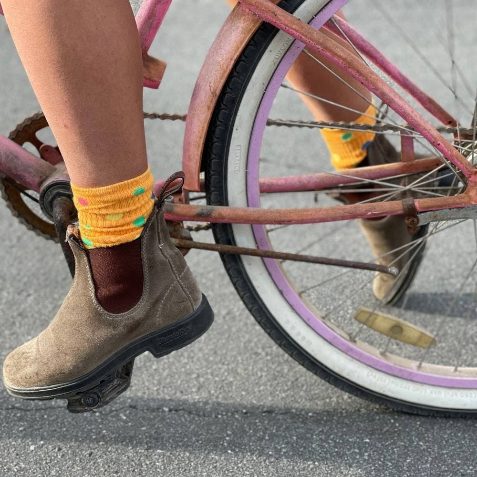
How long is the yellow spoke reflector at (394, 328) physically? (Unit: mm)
about 115mm
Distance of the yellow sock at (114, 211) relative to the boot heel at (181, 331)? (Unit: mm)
about 183mm
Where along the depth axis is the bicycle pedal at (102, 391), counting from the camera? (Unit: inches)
about 49.3in
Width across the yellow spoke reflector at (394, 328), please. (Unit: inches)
about 1.1in
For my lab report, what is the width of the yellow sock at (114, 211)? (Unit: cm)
about 9.7cm
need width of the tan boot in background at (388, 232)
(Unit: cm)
about 8.6cm
